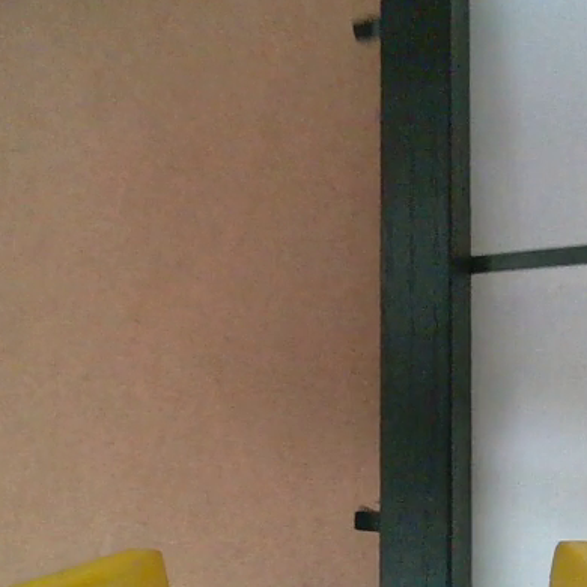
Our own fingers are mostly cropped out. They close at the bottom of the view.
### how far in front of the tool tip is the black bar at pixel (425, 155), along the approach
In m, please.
The forward distance from the fingertips along the approach axis to the black bar at pixel (425, 155) is 0.067 m.

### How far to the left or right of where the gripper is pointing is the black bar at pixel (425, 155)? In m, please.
Centering the tool tip on the black bar at pixel (425, 155) calls for a sideways translation of 0.016 m to the right.

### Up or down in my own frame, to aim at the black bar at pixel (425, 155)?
To point straight at the black bar at pixel (425, 155), the robot's hand shifts in its camera picture up.

